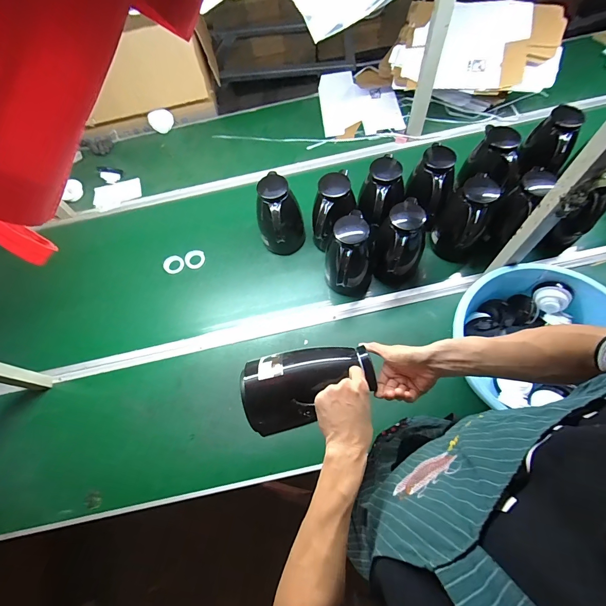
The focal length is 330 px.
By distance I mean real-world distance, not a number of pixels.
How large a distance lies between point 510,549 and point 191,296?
89.5 centimetres

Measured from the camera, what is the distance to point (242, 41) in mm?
2096

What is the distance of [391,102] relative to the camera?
1.236 metres

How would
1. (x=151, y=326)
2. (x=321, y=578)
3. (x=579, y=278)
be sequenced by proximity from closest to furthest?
(x=321, y=578) → (x=579, y=278) → (x=151, y=326)

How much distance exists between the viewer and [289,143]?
3.890 feet

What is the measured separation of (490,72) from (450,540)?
1.312 meters

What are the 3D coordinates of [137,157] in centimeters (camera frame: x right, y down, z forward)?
(-61.2, -54.0, 122.7)

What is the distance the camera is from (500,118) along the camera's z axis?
1.179 meters

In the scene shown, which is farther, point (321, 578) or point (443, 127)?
point (443, 127)

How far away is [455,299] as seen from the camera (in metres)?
0.881

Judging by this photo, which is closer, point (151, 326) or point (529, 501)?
point (529, 501)

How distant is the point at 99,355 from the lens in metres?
0.902

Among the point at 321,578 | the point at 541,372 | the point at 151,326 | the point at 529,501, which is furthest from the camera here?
the point at 151,326

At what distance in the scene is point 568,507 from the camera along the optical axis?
0.634 feet

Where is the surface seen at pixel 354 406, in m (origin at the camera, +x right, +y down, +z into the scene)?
(0.069, 0.137, 0.440)

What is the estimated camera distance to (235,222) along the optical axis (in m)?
1.038

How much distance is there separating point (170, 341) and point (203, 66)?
0.956m

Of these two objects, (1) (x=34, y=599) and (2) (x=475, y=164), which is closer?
(2) (x=475, y=164)

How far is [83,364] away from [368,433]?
819 millimetres

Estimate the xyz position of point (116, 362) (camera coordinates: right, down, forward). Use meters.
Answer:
(-0.500, 0.160, 0.887)

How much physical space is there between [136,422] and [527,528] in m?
0.851

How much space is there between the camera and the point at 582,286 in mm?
769

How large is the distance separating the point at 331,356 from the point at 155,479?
536mm
